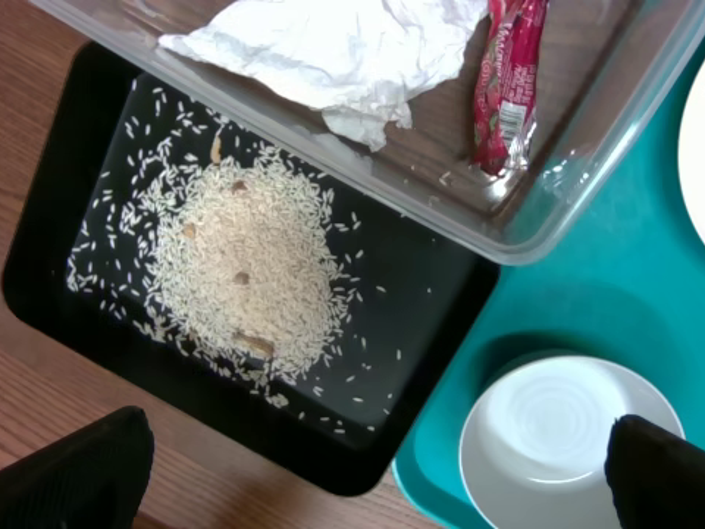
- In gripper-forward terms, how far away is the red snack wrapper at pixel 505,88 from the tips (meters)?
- 0.184 m
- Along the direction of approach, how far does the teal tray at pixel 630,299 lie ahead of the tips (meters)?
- 0.181 m
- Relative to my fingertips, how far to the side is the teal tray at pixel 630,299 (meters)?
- Right 0.151 m
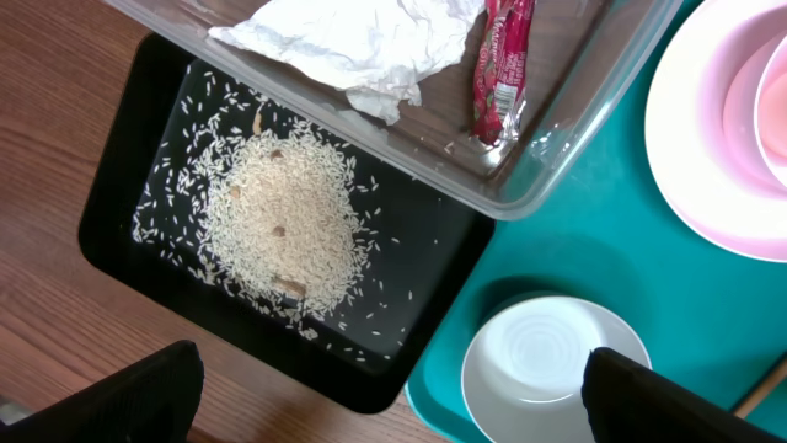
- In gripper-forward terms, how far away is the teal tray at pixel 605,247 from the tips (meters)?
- 0.181 m
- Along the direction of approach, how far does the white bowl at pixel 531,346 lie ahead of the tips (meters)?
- 0.160 m
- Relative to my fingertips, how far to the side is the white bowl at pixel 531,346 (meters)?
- Right 0.103 m
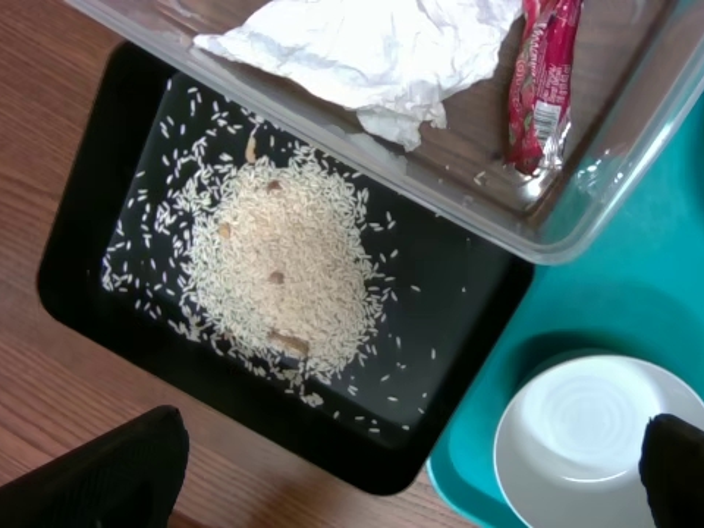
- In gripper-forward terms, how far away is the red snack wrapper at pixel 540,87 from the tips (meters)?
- 0.184 m
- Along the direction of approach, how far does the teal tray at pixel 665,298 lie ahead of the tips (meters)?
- 0.181 m
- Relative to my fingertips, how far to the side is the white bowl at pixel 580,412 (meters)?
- Right 0.103 m
